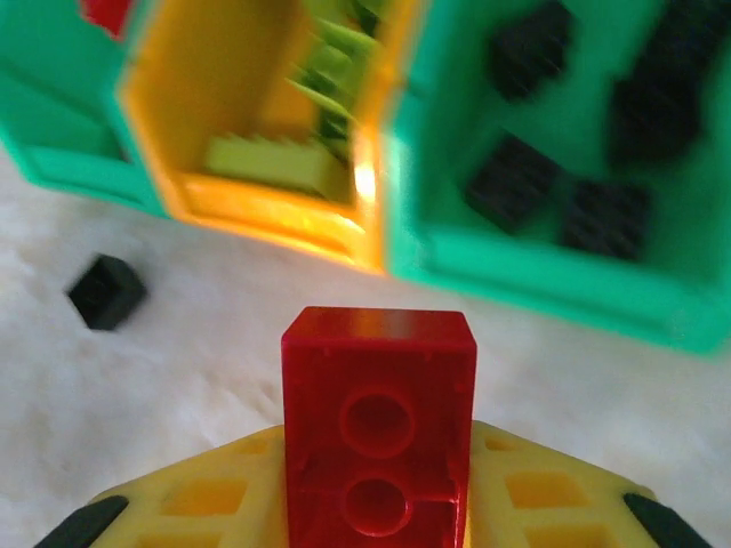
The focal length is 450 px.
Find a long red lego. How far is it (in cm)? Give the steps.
Location: (379, 381)
Edges: (286, 427), (471, 427)
Size in pixels = 471 - 286 = 185 px
Real size ~ 3.1 cm
Distance = focal length * real size / size in pixels = 450 * 3.1 / 185 = 7.5 cm
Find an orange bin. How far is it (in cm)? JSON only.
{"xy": [211, 69], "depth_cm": 21.9}
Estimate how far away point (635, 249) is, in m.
0.172
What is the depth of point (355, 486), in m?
0.076
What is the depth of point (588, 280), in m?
0.155
